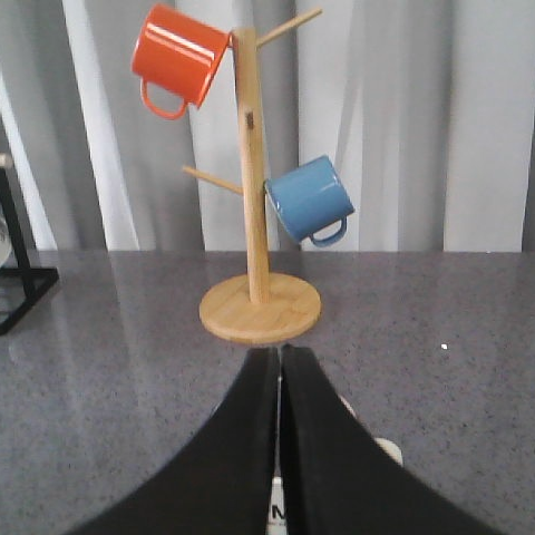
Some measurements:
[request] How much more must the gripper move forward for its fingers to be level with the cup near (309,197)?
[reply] 40.1 centimeters
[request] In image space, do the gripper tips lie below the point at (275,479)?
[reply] no
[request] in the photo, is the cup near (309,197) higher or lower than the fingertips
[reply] higher
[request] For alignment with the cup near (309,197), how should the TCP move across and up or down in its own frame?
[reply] 2.8 centimeters to the right, then 5.8 centimeters down
